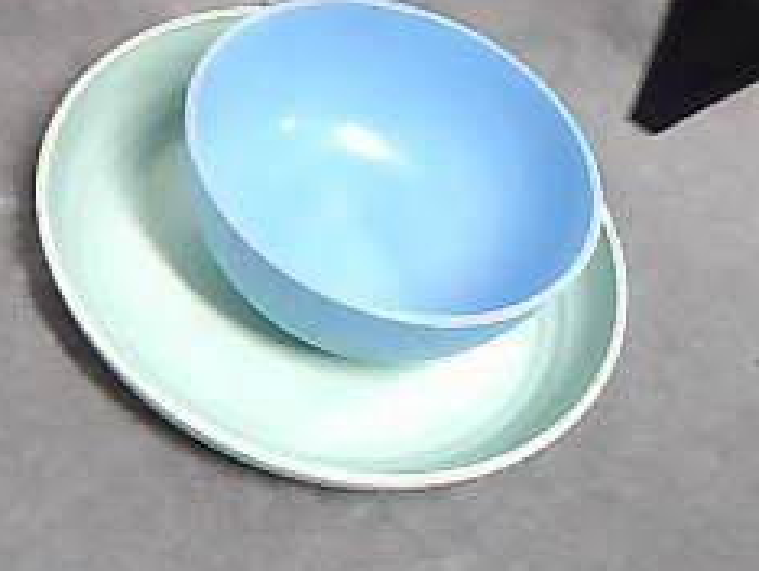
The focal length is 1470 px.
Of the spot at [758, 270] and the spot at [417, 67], the spot at [758, 270] is lower.
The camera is 0.377 m above the work surface.
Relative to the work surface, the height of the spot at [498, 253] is 0.025 m.
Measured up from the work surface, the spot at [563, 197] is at 0.048 m.
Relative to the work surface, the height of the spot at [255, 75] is 0.042 m.
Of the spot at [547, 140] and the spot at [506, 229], the spot at [547, 140] is higher.
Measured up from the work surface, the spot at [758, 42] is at 0.104 m.
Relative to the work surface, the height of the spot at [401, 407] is 0.000 m.
